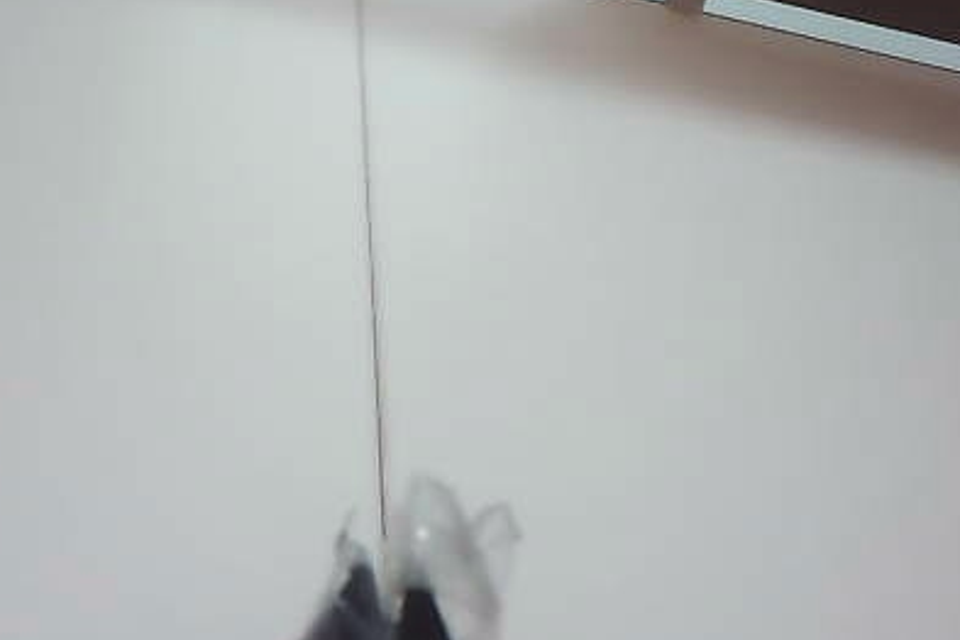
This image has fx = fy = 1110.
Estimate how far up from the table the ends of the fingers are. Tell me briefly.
I'd estimate 14.3 cm.
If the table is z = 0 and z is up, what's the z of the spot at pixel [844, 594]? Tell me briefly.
It's 0.0 cm up.
